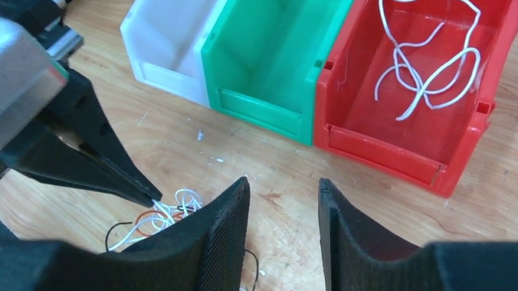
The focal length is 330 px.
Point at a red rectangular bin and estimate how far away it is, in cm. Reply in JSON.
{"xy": [361, 123], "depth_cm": 31.6}
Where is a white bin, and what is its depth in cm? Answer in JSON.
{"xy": [180, 2], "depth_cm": 39.6}
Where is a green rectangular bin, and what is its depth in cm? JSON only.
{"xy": [275, 31], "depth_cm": 38.0}
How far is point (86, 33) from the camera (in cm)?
50.0
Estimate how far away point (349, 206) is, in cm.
10.7
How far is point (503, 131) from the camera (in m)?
0.28
